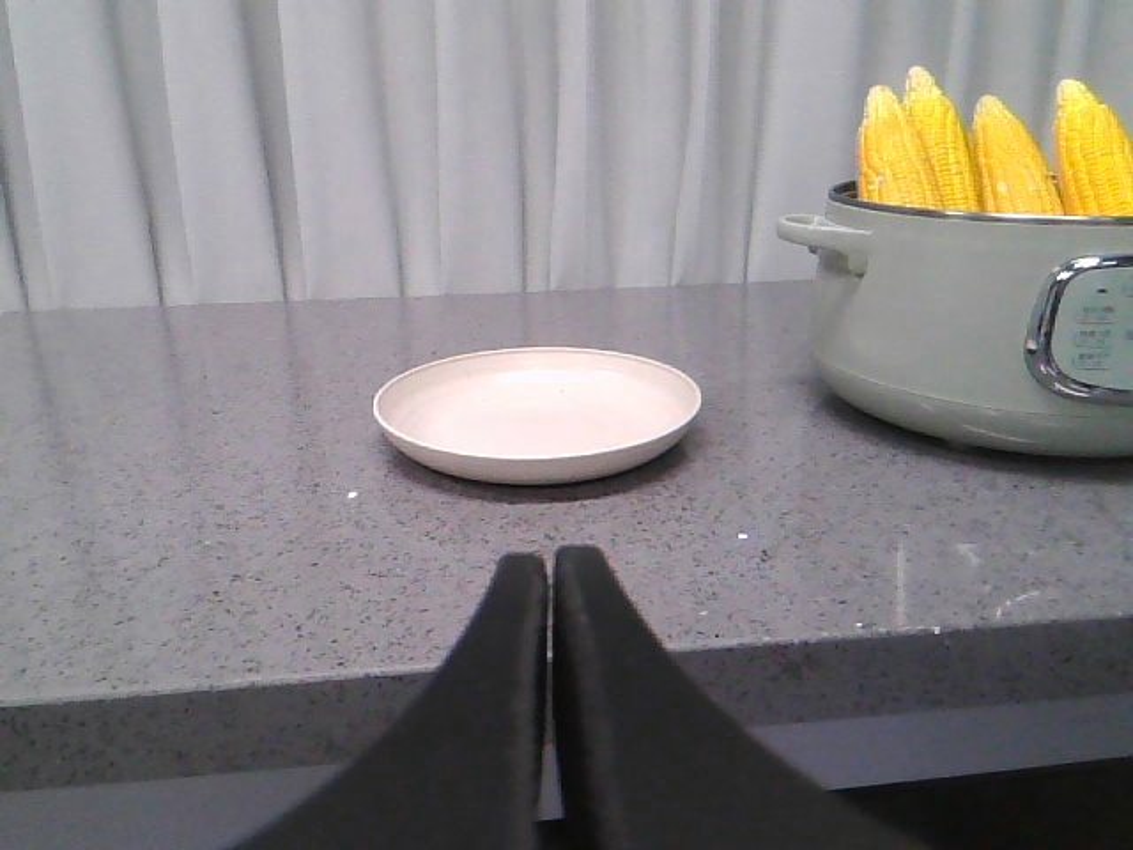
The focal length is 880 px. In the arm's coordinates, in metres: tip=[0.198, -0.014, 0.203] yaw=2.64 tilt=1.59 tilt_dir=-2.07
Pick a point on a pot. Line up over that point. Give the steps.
Pot: pixel (978, 328)
Where the gripper would land: below the picture
Gap right in the picture ≈ 0.227 m
Gap up in the picture ≈ 0.333 m
Picture right, in the arm's axes = (cos(yaw), sin(yaw)) = (cos(2.64), sin(2.64)) = (-0.877, 0.481)
Picture up, in the arm's axes = (-sin(yaw), cos(yaw)) = (-0.481, -0.877)
Move = gap right · picture right + gap up · picture up = 0.227 · (-0.877, 0.481) + 0.333 · (-0.481, -0.877) = (-0.359, -0.183) m
Goal = tip + move = (0.198, -0.014) + (-0.359, -0.183) = (-0.161, -0.197) m
Length of the move = √((-0.359)² + (-0.183)²) = 0.403 m
Lined up before the move (within 0.02 m)? 0.403 ≥ 0.02, so no
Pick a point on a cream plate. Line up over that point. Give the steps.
Cream plate: pixel (508, 415)
Where the gripper would land: below the picture
Gap right in the picture ≈ -0.019 m
Gap up in the picture ≈ 0.418 m
Picture right, in the arm's axes = (cos(yaw), sin(yaw)) = (cos(2.64), sin(2.64)) = (-0.877, 0.481)
Picture up, in the arm's axes = (-sin(yaw), cos(yaw)) = (-0.481, -0.877)
Move = gap right · picture right + gap up · picture up = -0.019 · (-0.877, 0.481) + 0.418 · (-0.481, -0.877) = (-0.184, -0.376) m
Goal = tip + move = (0.198, -0.014) + (-0.184, -0.376) = (0.014, -0.390) m
Length of the move = √((-0.184)² + (-0.376)²) = 0.419 m
Lined up before the move (within 0.02 m)? 0.419 ≥ 0.02, so no
